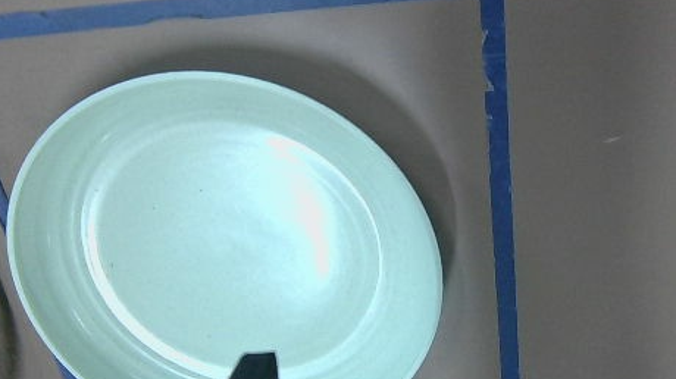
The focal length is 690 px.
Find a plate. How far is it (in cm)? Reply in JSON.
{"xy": [203, 216], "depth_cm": 31.9}
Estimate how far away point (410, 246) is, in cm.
31.2
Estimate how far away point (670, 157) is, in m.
0.307
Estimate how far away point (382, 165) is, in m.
0.289
